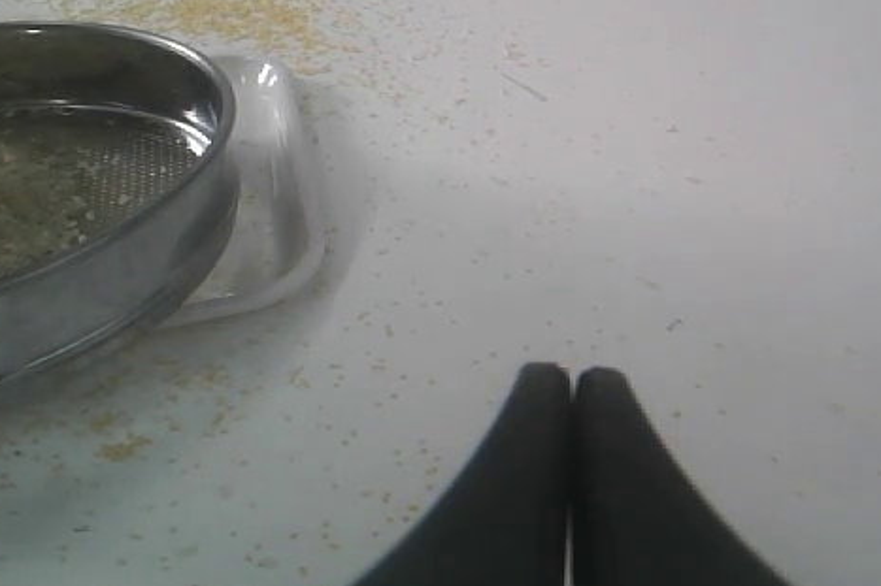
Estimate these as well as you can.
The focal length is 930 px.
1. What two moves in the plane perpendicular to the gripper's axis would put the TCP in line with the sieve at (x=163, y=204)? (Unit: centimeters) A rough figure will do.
Left by 13 centimeters, down by 4 centimeters.
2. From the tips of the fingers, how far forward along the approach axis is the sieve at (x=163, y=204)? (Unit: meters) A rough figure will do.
0.19 meters.
